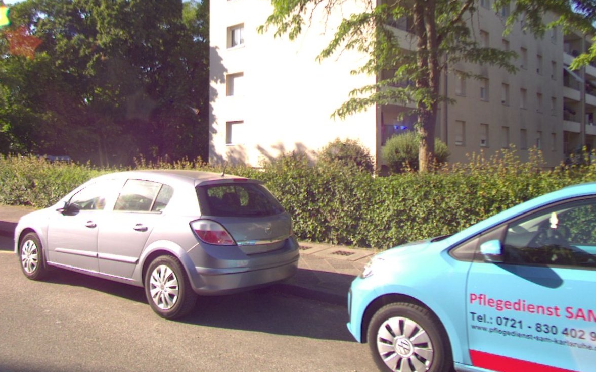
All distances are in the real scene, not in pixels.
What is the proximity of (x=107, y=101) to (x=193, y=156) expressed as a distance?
931cm

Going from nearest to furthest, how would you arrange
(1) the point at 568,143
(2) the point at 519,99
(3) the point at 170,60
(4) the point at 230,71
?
1. (4) the point at 230,71
2. (2) the point at 519,99
3. (3) the point at 170,60
4. (1) the point at 568,143

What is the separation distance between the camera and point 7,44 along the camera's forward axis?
106 ft

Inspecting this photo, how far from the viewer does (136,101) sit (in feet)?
113

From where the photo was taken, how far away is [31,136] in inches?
1185

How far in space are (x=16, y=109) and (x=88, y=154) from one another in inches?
203

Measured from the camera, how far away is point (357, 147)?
19566 mm

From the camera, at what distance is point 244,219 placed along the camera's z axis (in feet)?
16.3

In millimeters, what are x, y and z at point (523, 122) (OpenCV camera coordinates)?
(15375, -4289, 36770)

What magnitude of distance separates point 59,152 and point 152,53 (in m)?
13.2

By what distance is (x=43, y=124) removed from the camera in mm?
28162

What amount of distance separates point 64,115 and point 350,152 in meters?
19.4

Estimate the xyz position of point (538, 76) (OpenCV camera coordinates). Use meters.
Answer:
(17.44, -7.84, 38.99)

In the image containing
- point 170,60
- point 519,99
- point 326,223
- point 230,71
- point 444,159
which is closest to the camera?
point 326,223

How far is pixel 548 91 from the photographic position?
1600 inches

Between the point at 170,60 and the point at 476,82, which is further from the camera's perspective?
the point at 170,60

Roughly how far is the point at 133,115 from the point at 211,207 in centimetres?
3223

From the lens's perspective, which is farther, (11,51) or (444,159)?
(11,51)

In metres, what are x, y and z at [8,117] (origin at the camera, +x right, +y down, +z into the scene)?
(-16.83, -3.83, 27.39)

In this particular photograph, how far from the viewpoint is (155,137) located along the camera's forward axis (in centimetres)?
3516

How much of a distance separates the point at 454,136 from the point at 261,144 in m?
10.5

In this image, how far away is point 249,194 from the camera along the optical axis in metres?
5.41

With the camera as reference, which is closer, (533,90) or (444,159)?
(444,159)
